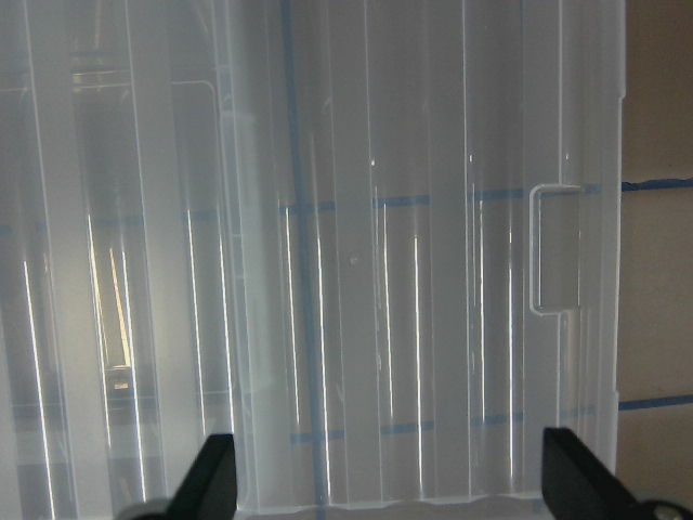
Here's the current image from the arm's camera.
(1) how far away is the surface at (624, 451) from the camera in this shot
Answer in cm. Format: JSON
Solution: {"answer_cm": 55.7}
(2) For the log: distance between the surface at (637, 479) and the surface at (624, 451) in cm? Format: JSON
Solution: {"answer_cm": 3.9}
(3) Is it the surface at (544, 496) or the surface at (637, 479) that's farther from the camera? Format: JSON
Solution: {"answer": "surface at (637, 479)"}
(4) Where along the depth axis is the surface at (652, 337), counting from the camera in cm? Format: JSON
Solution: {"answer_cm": 54.4}
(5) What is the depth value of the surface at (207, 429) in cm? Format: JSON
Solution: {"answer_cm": 48.3}
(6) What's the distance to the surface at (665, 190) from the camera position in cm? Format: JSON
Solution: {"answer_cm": 52.6}
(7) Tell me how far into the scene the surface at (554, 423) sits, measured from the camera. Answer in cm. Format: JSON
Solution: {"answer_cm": 52.1}
